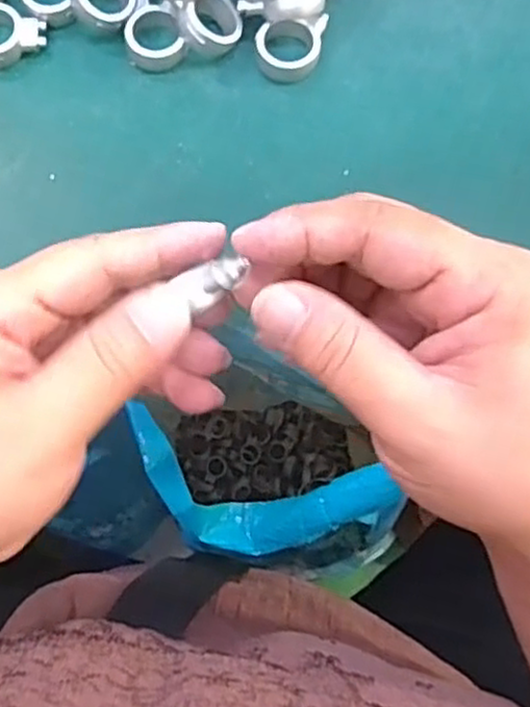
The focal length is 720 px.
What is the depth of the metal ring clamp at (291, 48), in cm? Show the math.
Edge pixels: (254, 46), (322, 46)
Real size ~ 2.8 cm
Size in pixels = 322 - 254 = 68 px
Distance from the camera = focal length * real size / size in pixels = 720 * 2.8 / 68 = 29.6 cm
